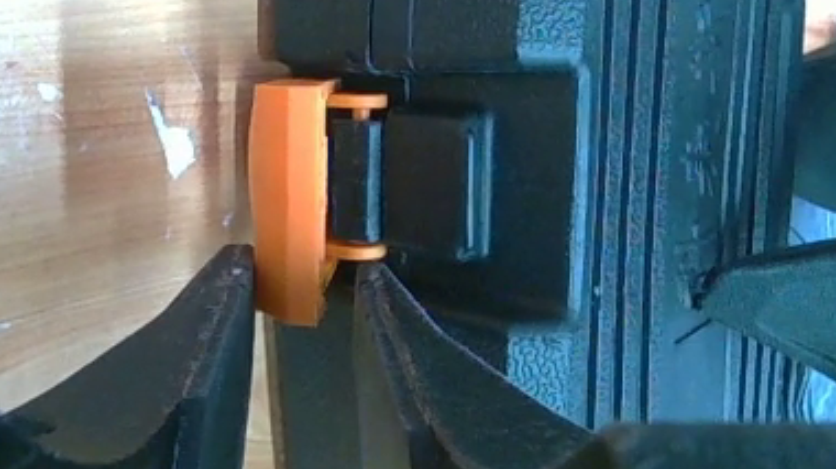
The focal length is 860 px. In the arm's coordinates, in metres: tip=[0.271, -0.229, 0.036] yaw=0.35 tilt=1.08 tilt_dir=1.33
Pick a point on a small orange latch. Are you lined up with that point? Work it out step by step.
Small orange latch: pixel (295, 254)
Going straight down, the gripper lands at: (301, 275)
Error right in the image ≈ -0.004 m
Error up in the image ≈ 0.004 m
Image right, in the arm's axes = (cos(yaw), sin(yaw)) = (cos(0.35), sin(0.35)) = (0.939, 0.343)
Image up, in the arm's axes = (-sin(yaw), cos(yaw)) = (-0.343, 0.939)
Move = error right × image right + error up × image up = -0.004 × (0.939, 0.343) + 0.004 × (-0.343, 0.939) = (-0.005, 0.002) m
Target = tip + move = (0.271, -0.229) + (-0.005, 0.002) = (0.266, -0.227) m
Length of the move = √((-0.005)² + 0.002²) = 0.005 m
Lined up (within 0.02 m)? 0.005 < 0.02, so yes
